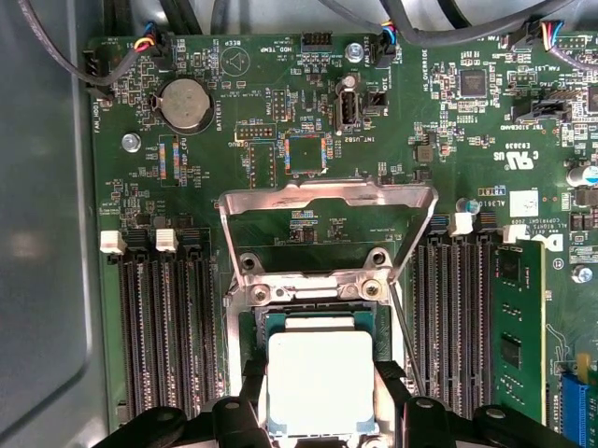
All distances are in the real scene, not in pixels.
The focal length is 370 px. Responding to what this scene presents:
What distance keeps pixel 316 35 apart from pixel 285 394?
0.475ft

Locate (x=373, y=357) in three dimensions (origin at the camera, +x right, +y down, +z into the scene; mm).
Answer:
(30, 52, 149)

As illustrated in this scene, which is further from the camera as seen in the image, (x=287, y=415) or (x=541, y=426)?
(x=287, y=415)

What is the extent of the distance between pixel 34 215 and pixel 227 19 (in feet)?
0.383

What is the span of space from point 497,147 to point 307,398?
134 millimetres

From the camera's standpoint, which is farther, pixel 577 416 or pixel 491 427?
pixel 577 416

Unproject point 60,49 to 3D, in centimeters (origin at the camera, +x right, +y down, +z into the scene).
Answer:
(-8.9, -6.7, 13.7)

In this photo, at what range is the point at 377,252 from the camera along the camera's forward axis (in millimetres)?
159

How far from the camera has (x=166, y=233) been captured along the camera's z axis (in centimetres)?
13.8

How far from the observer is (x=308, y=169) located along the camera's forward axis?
158mm

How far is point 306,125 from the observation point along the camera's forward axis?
157 mm

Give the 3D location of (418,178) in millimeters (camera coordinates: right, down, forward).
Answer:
(51, -22, 159)

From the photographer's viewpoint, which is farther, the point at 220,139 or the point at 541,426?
the point at 220,139

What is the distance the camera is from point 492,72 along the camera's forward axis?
16.0cm

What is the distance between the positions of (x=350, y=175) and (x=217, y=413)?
104 millimetres

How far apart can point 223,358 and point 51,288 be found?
0.233ft

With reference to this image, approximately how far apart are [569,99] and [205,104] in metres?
0.158

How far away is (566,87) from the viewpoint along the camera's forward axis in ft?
0.532

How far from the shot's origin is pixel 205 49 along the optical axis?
0.153m

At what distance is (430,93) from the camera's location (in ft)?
0.522

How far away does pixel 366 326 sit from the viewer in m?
0.150
